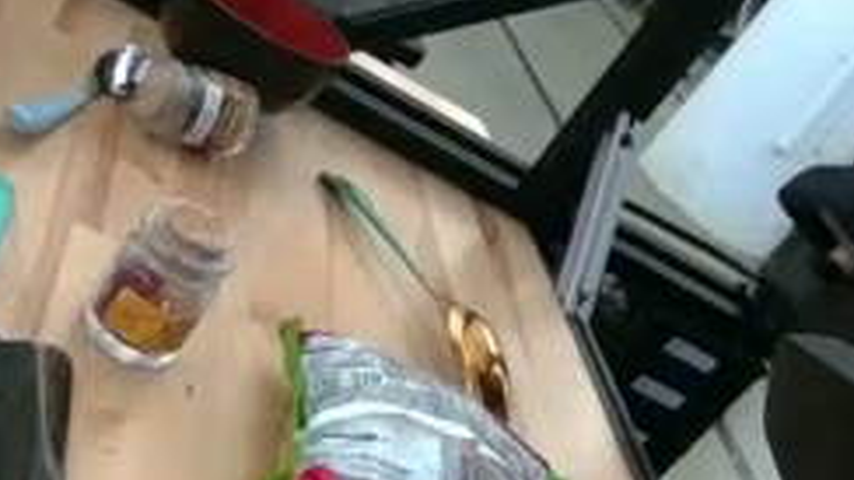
| the small spice bottle at [148, 299] breadth | 3.8 centimeters |
| closer: the ramen packet at [383, 425] or the jar at [197, 106] | The ramen packet |
| longest extent of the small spice bottle at [148, 299] | 6.7 centimeters |
